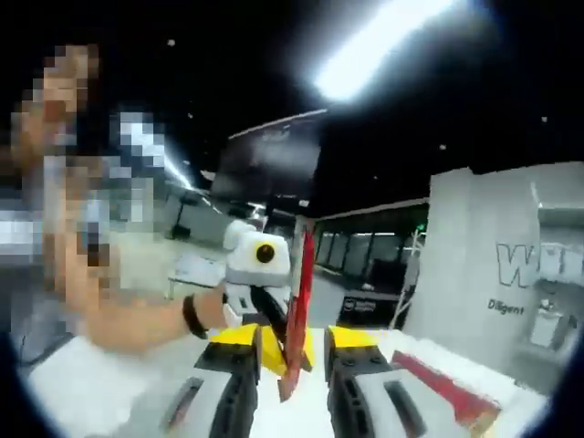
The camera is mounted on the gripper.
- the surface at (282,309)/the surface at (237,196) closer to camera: surface at (282,309)
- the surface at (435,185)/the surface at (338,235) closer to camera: surface at (435,185)
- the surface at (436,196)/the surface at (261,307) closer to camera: surface at (261,307)
